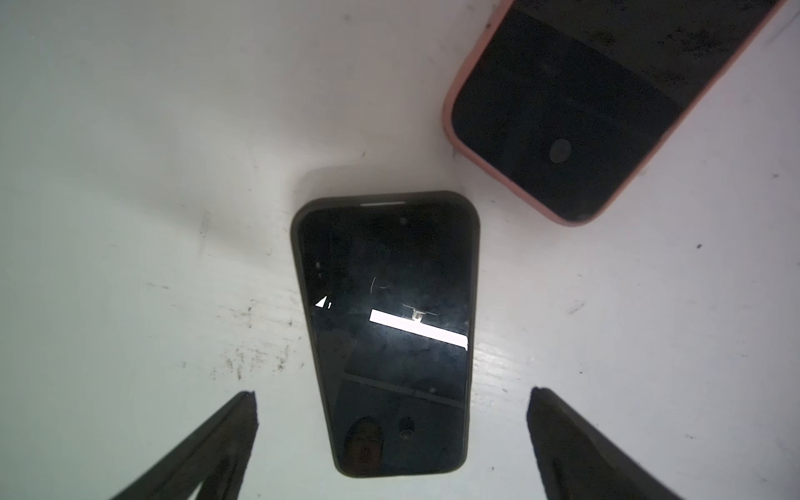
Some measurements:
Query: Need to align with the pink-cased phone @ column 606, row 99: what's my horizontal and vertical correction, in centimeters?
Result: right by 7.3, up by 8.7
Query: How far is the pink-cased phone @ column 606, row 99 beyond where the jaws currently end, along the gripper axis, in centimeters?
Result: 4.5
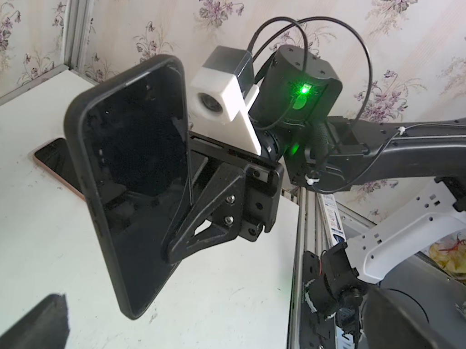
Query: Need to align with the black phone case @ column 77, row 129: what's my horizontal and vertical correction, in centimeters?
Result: left by 5.8, up by 3.3
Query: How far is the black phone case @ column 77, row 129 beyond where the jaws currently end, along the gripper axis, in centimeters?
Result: 5.0
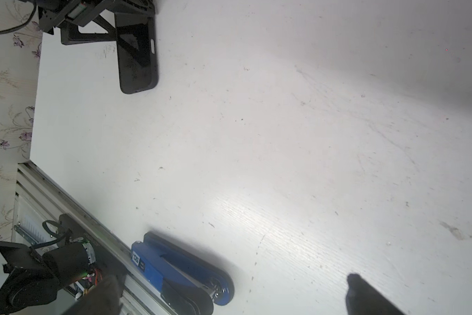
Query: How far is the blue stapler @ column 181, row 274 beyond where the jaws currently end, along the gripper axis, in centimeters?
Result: 14.0
